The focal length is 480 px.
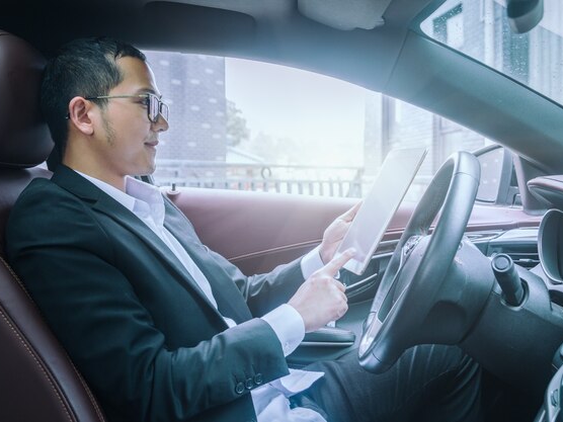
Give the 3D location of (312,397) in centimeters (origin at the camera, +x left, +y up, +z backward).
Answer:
(-8, -47, -120)

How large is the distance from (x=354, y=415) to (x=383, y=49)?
1.00 m

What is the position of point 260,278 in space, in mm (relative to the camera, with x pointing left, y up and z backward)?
(66, -214, -1503)

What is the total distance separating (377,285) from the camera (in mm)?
1903

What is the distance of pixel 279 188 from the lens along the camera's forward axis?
5754 mm

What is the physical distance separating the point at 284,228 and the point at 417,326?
118 cm

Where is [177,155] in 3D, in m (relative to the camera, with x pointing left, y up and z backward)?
(1.89, 1.01, -8.63)

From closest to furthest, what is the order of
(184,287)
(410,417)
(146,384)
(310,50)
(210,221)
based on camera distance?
(146,384)
(184,287)
(410,417)
(310,50)
(210,221)

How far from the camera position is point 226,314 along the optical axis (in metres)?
1.17

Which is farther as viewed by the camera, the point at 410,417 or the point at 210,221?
the point at 210,221

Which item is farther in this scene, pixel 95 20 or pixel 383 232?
pixel 95 20

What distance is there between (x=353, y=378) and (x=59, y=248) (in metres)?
0.76

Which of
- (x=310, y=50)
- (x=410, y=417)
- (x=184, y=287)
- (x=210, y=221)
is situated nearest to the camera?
(x=184, y=287)

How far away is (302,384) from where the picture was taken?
46.4 inches

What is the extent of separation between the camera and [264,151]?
8263mm

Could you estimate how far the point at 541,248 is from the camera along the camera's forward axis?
1179 millimetres

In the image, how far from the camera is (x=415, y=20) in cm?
129

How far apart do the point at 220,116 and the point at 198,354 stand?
26.9ft

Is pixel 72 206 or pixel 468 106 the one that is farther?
pixel 468 106

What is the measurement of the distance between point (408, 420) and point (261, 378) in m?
0.50

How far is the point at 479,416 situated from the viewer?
1.18 metres

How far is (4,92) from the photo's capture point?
92 centimetres

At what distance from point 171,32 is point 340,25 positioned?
19.8 inches
